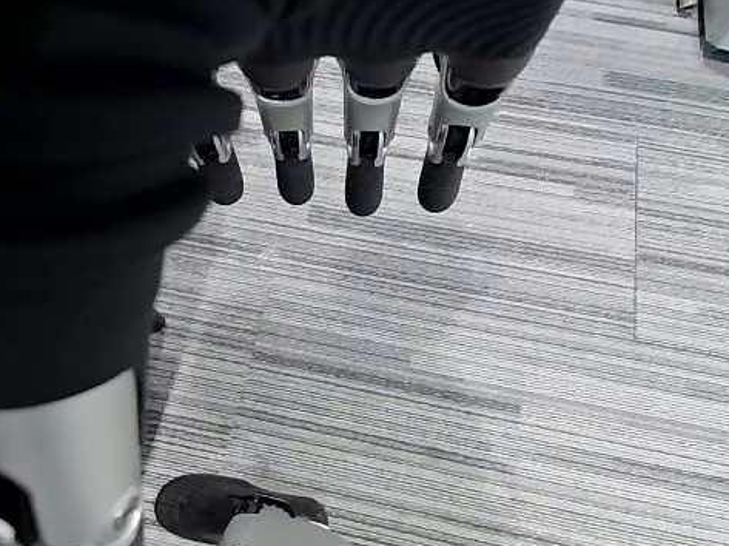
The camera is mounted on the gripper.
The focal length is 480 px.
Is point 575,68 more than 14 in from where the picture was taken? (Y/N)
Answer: Y
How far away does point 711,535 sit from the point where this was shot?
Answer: 545 mm
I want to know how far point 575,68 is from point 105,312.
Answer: 868 mm
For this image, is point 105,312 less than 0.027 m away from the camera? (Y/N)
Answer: N
